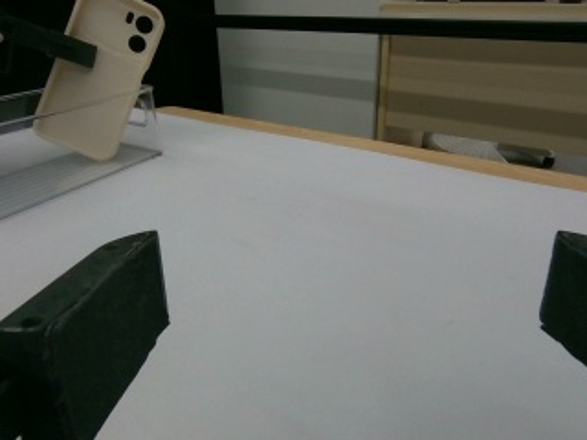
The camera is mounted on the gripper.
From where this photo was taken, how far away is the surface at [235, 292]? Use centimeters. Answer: 24.5 centimeters
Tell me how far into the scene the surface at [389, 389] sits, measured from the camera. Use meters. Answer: 0.180 meters
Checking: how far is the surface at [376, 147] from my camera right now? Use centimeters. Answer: 51.1 centimeters
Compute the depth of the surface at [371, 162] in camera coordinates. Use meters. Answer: 0.417 meters
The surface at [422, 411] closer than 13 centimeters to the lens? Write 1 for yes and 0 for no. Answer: 0
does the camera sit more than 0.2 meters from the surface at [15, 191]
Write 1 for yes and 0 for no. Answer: 1
